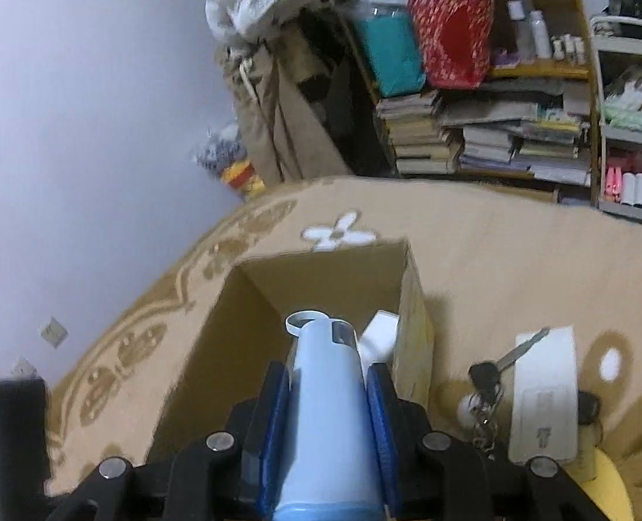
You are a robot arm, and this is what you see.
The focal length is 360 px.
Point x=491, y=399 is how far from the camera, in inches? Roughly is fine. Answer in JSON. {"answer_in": 9}
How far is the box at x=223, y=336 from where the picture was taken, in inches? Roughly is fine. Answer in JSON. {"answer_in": 10}
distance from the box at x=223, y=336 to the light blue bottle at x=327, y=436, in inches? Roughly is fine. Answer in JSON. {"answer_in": 8}
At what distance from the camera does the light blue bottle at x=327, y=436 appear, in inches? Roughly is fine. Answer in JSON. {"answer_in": 3}
